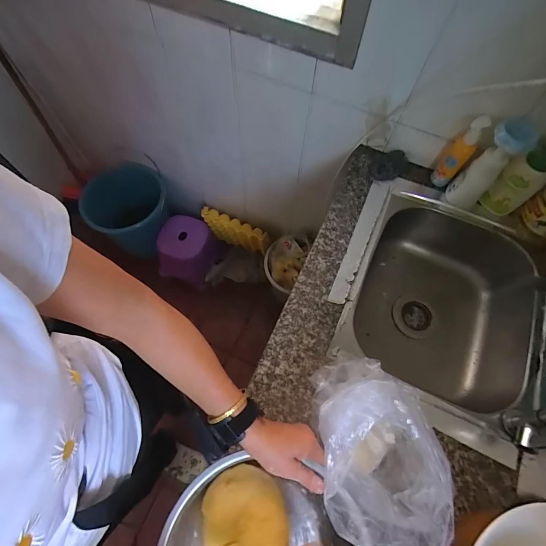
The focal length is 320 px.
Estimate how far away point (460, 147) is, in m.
0.620
